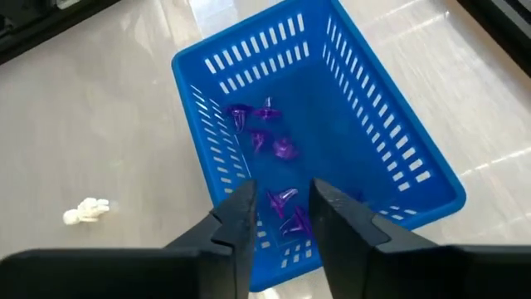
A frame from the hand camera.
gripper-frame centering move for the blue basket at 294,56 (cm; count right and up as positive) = [1, 5]
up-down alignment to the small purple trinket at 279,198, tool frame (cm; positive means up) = -5
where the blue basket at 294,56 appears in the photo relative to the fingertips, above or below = above
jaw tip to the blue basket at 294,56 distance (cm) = 14
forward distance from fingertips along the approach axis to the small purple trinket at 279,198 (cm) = 7
